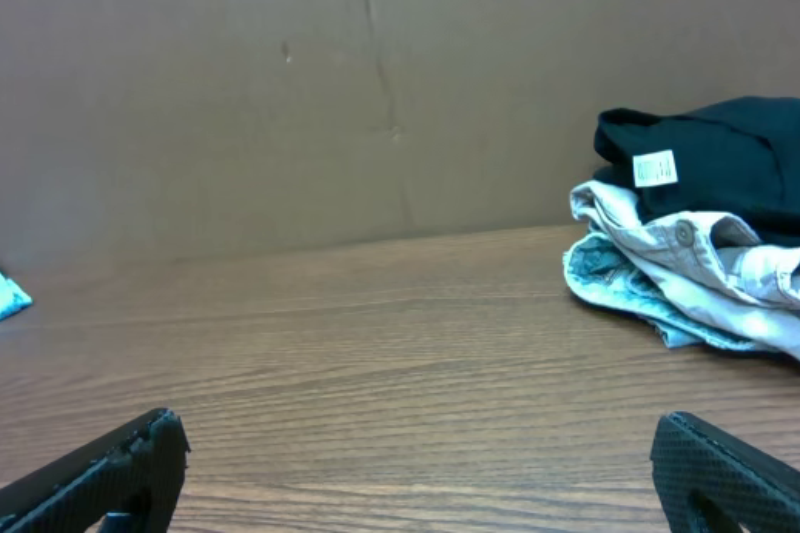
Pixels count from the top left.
1. Along the gripper's pointing direction, would the black cloth seen at (789,164) lie beyond a 40 cm advance?
Nope.
2. Q: lateral offset of the black cloth seen at (789,164) from the end effector's fingertips. (in cm) Leave out the unit. Use signs: + is right.
+29.3
